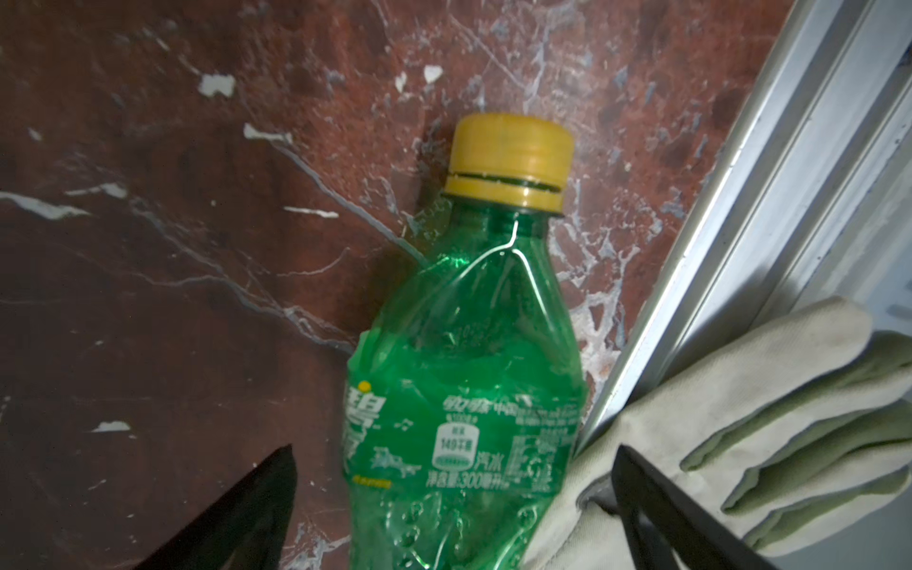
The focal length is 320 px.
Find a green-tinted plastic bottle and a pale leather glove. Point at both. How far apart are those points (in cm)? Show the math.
Green-tinted plastic bottle: pixel (464, 394), depth: about 8.1 cm
Pale leather glove: pixel (740, 444), depth: about 13.4 cm
Gap in the image plane: about 12.3 cm
Depth gap = 13.4 - 8.1 = 5.3 cm
Straight-line distance = sqrt(gap in the image plane^2 + depth gap^2) = sqrt(12.3^2 + 5.3^2) = 13.4 cm
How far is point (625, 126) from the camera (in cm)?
9.9
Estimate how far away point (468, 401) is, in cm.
8.1
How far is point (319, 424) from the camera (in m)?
0.124
